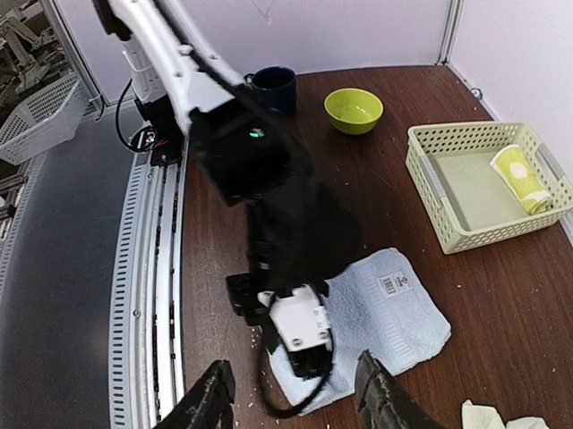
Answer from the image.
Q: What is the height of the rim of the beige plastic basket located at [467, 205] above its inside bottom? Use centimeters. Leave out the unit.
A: 8.0
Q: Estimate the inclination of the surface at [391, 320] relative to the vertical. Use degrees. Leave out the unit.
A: 84
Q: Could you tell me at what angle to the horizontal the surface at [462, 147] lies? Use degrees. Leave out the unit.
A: 85
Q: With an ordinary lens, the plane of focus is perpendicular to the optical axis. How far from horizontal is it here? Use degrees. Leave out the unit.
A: 33
